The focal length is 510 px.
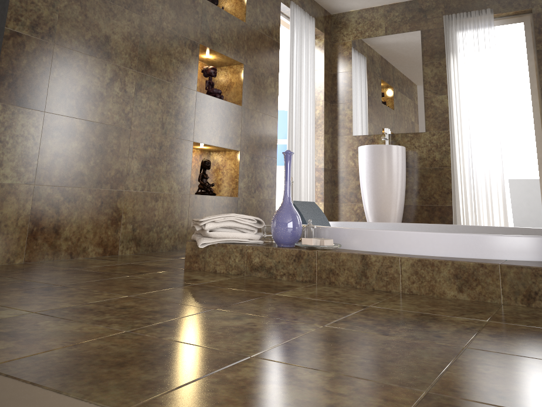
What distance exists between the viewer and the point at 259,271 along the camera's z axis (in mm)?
2249

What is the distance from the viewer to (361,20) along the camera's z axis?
5.39m

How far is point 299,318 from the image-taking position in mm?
1447

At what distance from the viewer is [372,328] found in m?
1.36

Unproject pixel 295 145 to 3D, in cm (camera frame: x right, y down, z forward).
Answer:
(23, -52, 471)

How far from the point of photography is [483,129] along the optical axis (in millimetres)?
4775

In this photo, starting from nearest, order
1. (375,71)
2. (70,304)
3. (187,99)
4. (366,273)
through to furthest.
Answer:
(70,304) < (366,273) < (187,99) < (375,71)

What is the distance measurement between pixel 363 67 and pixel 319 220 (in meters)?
2.71

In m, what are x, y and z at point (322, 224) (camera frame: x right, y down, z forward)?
(0.32, 0.12, 3.28)

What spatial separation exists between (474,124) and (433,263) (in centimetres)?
337

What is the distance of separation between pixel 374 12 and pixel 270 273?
4060 mm

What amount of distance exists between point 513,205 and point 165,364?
694 centimetres

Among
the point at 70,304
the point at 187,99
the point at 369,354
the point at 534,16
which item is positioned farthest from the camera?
the point at 534,16

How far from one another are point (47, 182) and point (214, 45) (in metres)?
1.68

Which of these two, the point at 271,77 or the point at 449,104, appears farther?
the point at 449,104

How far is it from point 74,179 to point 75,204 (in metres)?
0.13

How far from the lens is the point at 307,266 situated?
7.01 feet

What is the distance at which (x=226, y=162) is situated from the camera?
407 centimetres

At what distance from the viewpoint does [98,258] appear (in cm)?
279

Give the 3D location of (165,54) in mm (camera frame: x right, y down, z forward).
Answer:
(-699, -960, 3211)

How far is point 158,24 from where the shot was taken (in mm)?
3140

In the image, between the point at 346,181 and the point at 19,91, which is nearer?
the point at 19,91

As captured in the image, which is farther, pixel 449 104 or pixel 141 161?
pixel 449 104
